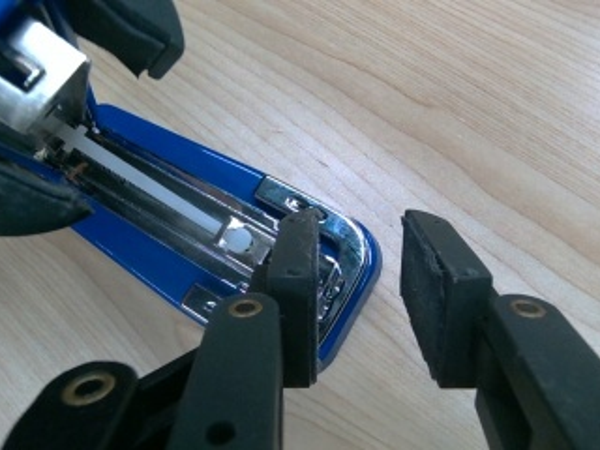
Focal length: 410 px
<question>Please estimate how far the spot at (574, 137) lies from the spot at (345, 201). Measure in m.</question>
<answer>0.093 meters</answer>
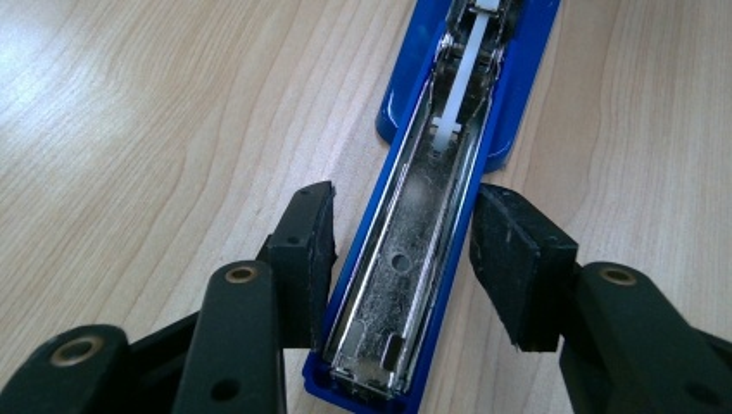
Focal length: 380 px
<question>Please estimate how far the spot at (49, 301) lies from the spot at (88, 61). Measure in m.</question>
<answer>0.097 meters</answer>
